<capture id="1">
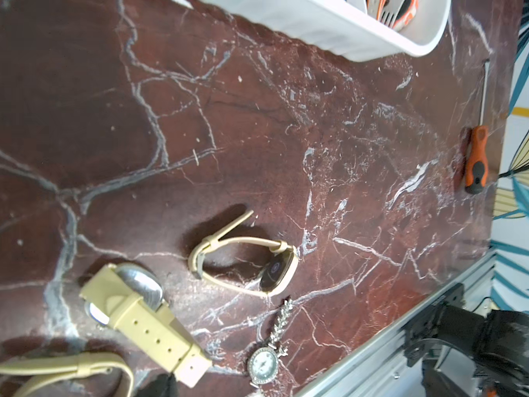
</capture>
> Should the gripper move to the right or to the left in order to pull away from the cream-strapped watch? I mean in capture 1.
right
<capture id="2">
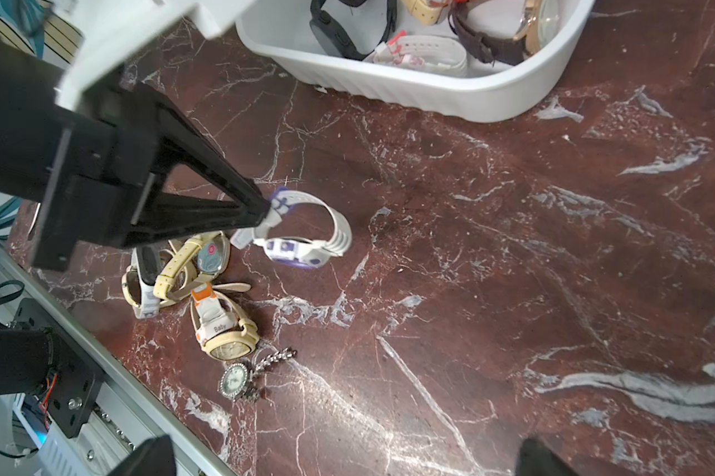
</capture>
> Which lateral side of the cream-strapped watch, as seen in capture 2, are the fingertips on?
right
